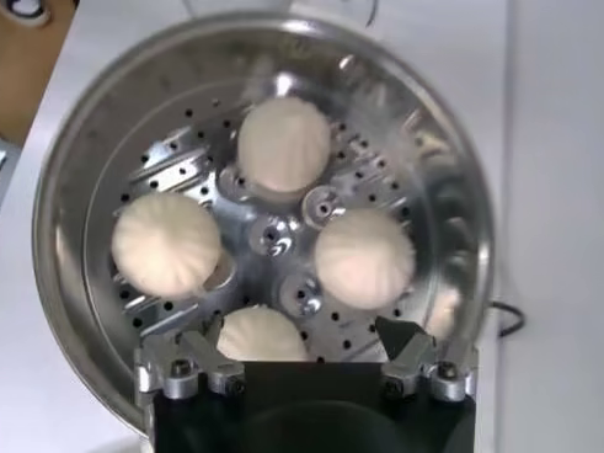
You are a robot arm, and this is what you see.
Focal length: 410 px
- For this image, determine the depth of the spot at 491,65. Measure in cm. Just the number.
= 61.5
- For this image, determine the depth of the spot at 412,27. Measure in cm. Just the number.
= 60.6
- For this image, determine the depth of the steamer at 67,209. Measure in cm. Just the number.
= 25.7
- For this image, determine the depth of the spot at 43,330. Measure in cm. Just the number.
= 40.4
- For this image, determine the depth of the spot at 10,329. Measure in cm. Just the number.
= 39.8
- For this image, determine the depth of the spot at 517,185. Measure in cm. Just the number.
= 55.6
